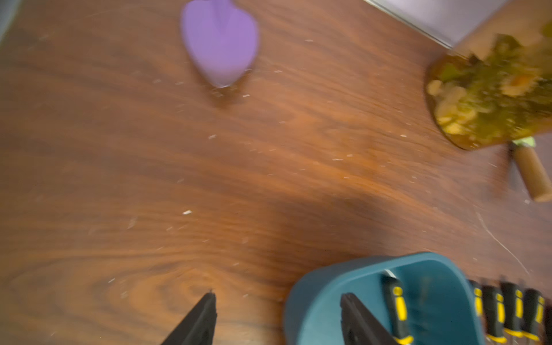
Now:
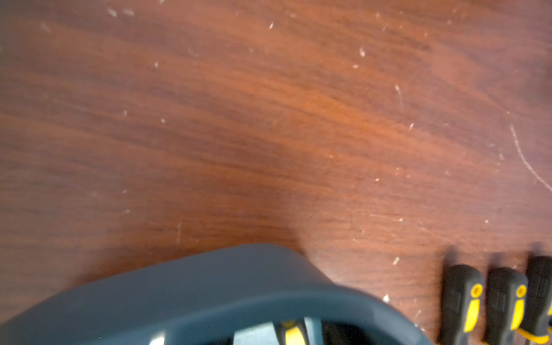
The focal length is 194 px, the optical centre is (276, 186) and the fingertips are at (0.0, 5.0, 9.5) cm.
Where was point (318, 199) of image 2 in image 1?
[401, 237]
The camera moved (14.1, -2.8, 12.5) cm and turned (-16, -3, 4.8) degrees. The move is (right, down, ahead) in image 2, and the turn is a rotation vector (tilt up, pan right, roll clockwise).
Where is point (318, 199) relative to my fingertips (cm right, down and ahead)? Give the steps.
Same point in image 1: (401, 237)
Lens distortion: small
Corrected for the turn = (401, 237) rotated by (16, 3, -4.8) degrees = (414, 171)
Disparity in x = 414 - 318 = 96 px
Pixels from centre = 414 - 276 = 138 px
Depth = (focal length * move right - pixels from centre * move ahead) / disparity = (194 * 14.1 - 138 * 12.5) / 96 = (2735.4 - 1725) / 96 = 1010.4 / 96 = 10.5 cm
Right of the camera = (x - centre x) * depth / focal length = (318 - 276) * 10.5 / 194 = 2.3 cm
Down from the camera = (y - centre y) * depth / focal length = (199 - 186) * 10.5 / 194 = 0.7 cm
From the fingertips = (right, down, depth) - fingertips = (2.3, 0.7, 10.5) - (0.0, 5.0, 9.5) = (2.3, -4.3, 1.0) cm
Would closing now pinch that exact spot? no
